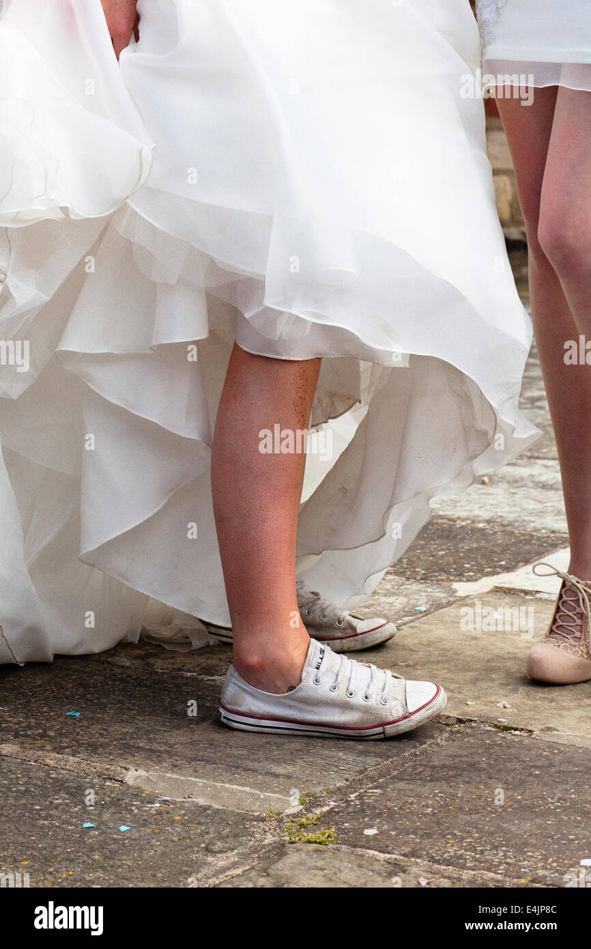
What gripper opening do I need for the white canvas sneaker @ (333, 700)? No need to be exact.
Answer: 0.1 m
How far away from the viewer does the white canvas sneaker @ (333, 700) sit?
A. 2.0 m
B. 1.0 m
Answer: A
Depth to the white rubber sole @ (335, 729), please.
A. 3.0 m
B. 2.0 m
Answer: B
